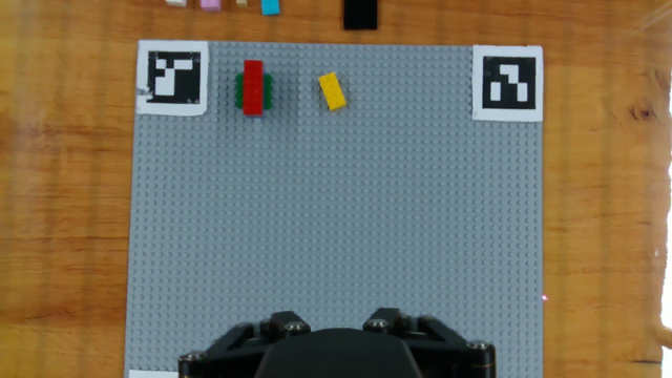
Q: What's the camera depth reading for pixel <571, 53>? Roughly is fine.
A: Its depth is about 45cm.
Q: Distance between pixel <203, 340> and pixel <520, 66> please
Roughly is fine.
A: The distance is about 39cm.
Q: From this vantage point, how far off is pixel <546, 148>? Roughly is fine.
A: About 45cm.
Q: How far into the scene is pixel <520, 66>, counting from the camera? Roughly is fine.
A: 45cm or so.
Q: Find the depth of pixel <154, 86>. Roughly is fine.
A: It's about 45cm away.
